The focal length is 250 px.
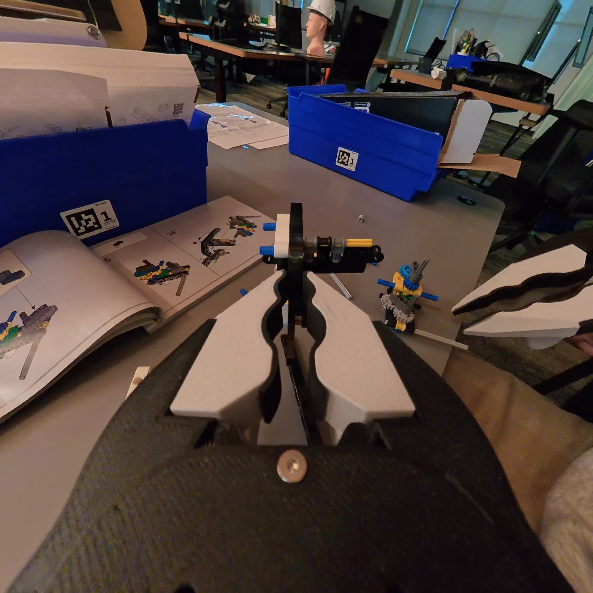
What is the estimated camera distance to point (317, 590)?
0.120 ft

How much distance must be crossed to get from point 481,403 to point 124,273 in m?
0.346

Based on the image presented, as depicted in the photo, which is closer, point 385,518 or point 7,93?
point 385,518

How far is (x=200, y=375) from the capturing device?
73 mm

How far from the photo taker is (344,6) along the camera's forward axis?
4278 mm

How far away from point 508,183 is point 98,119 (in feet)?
6.659

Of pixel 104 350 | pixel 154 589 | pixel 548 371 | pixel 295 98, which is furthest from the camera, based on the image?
pixel 548 371

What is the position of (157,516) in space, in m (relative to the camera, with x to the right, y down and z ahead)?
(-0.024, 0.038, 0.043)

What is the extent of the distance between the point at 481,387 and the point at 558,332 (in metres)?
0.088

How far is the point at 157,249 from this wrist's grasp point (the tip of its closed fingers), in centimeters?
18.1

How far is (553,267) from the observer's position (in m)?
0.196

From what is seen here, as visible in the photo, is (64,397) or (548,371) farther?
(548,371)

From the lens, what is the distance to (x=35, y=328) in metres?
0.165

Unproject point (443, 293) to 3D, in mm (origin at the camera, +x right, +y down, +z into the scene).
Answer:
(165, -3, 278)

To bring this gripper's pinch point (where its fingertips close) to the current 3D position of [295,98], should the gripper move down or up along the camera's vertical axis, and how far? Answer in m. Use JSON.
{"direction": "up", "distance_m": 0.331}

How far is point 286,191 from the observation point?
392 millimetres

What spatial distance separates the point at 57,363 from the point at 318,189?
38.6 centimetres

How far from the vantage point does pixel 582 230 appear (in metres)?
0.203

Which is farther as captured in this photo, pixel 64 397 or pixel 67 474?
pixel 64 397

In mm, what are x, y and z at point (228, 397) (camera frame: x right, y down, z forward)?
(-18, 27, 67)

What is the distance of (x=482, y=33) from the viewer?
468.8 centimetres

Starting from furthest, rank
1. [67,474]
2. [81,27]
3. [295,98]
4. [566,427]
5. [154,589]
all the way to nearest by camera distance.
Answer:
[295,98], [81,27], [566,427], [67,474], [154,589]

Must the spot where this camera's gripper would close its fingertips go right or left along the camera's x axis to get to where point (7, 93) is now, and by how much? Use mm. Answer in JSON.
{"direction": "left", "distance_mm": 177}

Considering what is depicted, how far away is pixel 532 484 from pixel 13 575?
311mm

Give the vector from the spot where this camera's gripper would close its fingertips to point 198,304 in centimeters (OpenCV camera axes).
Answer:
(-8.8, 2.2, 6.9)

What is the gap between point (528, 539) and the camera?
0.145ft

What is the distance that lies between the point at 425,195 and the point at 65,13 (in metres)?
0.535
